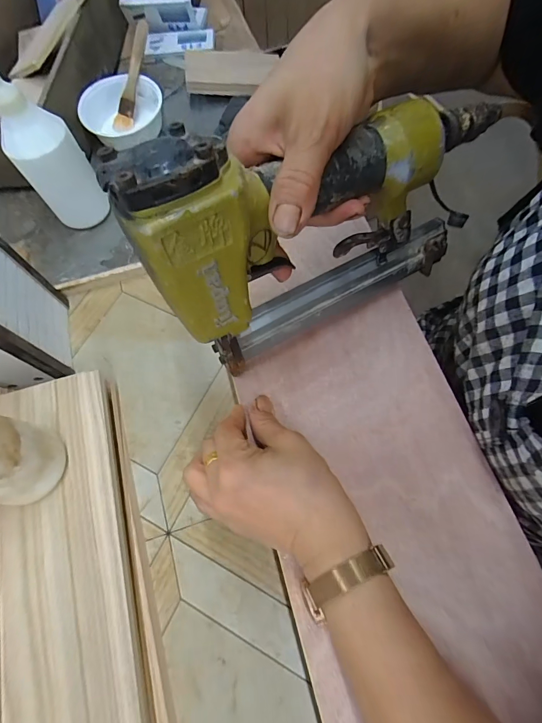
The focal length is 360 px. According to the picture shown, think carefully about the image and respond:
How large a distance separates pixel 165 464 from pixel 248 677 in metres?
0.190

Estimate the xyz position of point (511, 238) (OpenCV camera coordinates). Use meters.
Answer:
(0.169, -0.087, 0.253)

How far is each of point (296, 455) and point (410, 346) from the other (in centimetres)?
14.4

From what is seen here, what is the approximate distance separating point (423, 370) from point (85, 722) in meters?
0.348

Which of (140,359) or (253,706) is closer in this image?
(253,706)

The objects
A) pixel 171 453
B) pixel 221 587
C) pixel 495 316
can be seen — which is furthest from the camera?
pixel 171 453

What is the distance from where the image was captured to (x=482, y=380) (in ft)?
0.861

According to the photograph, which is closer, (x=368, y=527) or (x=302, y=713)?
(x=368, y=527)

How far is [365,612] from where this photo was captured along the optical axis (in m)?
0.182

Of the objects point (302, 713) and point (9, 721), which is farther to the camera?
point (302, 713)

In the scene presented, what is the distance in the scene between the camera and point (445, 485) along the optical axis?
259 millimetres

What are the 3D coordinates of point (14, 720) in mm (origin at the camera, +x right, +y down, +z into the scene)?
(-176, 246, 247)

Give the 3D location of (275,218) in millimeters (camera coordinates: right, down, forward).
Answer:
(2, -73, 183)

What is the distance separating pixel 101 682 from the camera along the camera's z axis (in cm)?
25.1

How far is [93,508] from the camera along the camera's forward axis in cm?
29.6

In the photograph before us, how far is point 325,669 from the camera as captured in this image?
0.736 ft

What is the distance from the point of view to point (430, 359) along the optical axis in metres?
0.296

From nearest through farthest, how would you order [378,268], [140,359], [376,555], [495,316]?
1. [376,555]
2. [495,316]
3. [378,268]
4. [140,359]

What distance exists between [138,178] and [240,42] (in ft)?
2.278

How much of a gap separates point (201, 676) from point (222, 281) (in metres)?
0.325

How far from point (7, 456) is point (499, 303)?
1.137 ft

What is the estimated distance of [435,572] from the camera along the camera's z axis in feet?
0.786

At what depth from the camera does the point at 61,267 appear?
46.0 centimetres
